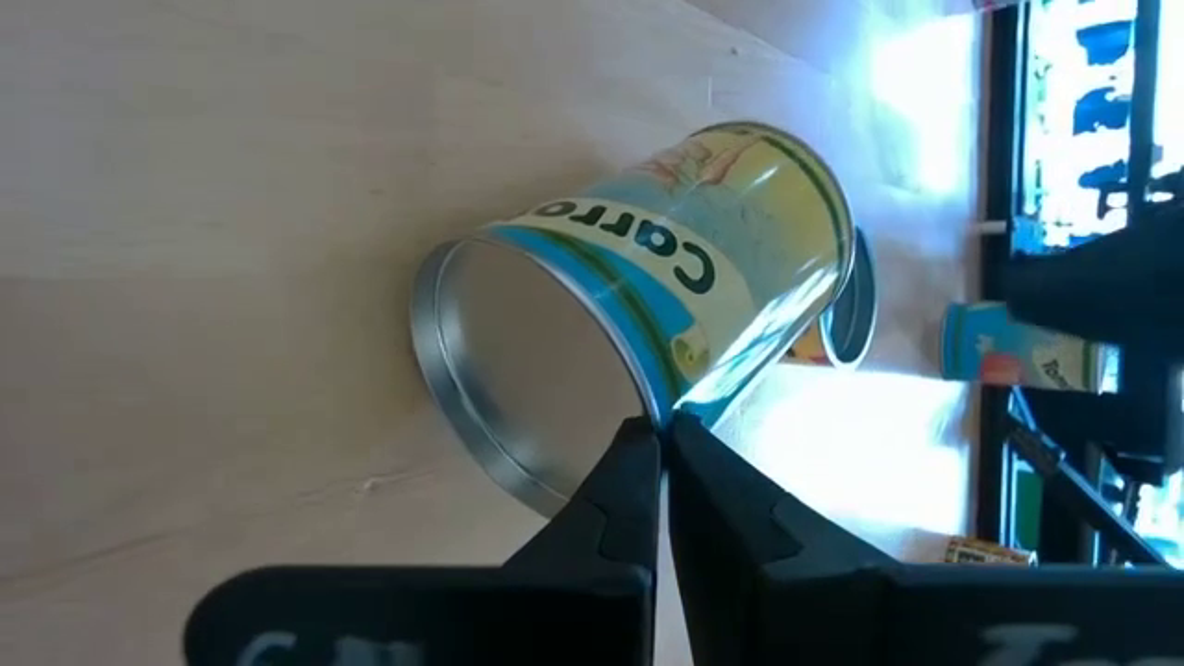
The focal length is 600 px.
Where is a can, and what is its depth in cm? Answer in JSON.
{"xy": [615, 306], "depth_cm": 10.3}
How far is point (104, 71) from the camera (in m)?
0.095
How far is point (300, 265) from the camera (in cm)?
11.8
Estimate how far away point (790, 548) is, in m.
0.061
